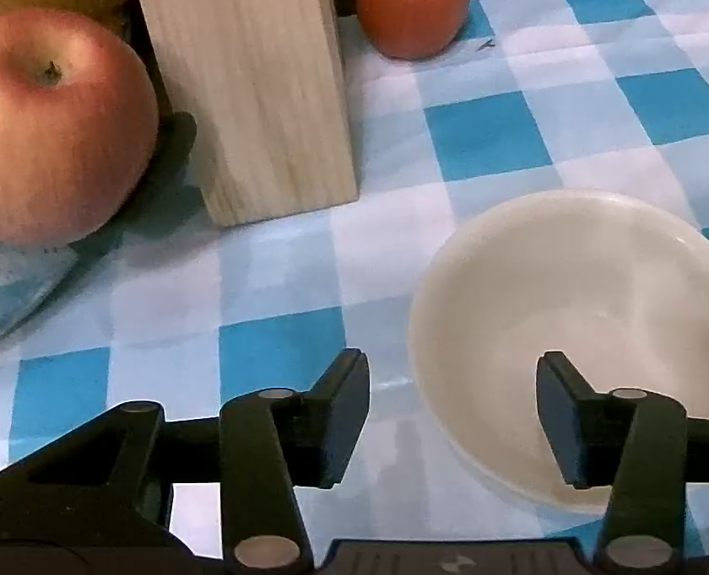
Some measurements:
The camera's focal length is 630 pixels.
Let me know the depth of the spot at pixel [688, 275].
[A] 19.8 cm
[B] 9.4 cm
A

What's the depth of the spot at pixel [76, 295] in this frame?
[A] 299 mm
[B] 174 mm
A

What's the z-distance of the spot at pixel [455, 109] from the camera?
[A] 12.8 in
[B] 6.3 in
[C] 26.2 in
A

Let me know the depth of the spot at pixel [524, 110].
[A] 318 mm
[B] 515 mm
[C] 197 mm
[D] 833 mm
A

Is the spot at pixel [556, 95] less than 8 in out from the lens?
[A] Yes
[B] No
B

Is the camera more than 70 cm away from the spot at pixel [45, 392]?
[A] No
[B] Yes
A

